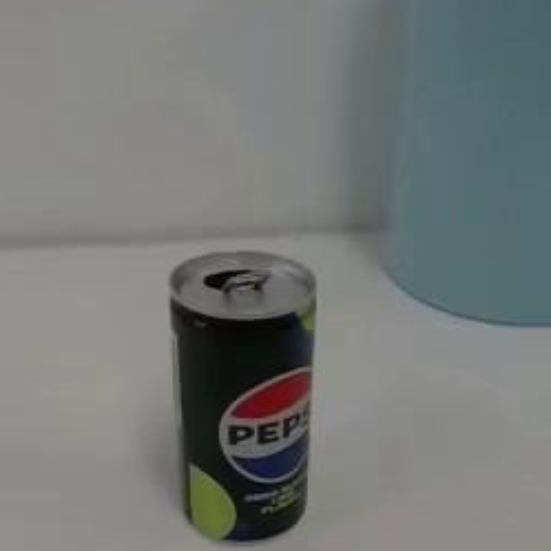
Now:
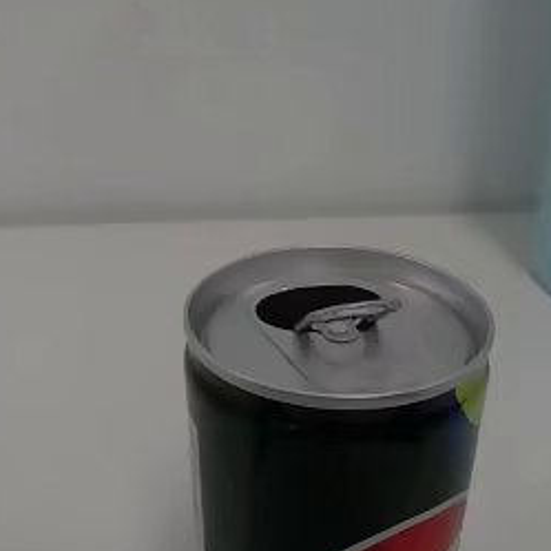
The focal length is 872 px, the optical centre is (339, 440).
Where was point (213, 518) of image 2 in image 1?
[184, 384]
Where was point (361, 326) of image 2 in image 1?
[254, 287]
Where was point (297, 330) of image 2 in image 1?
[223, 289]
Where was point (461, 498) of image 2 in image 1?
[307, 370]
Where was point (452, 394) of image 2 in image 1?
[294, 314]
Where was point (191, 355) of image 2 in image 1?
[173, 298]
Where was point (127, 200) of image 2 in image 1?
[92, 226]
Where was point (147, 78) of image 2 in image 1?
[106, 139]
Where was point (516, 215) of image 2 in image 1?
[381, 231]
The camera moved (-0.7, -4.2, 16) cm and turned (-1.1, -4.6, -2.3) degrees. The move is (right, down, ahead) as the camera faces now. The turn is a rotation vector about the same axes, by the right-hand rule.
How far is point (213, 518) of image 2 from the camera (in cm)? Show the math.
Match in image 1: (184, 384)
Lens distortion: small
With the camera's turn undone = (184, 384) rotated by (1.1, 4.6, 2.3) degrees = (258, 363)
Disparity in y = 363 - 518 = -155 px
Pixels from centre = 363 - 440 = -77 px
Depth = (focal length * move down - pixels from centre * move ahead) / disparity = (872 * (-4.2) - (-77) * 16) / (-155) = (-3662.4 - (-1232)) / (-155) = -2430.4 / (-155) = 15.7 cm
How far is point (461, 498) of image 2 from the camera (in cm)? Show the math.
Match in image 1: (307, 370)
Lens distortion: small
With the camera's turn undone = (307, 370) rotated by (1.1, 4.6, 2.3) degrees = (380, 353)
Disparity in y = 353 - 498 = -145 px
Pixels from centre = 353 - 440 = -87 px
Depth = (focal length * move down - pixels from centre * move ahead) / disparity = (872 * (-4.2) - (-87) * 16) / (-145) = (-3662.4 - (-1392)) / (-145) = -2270.4 / (-145) = 15.7 cm
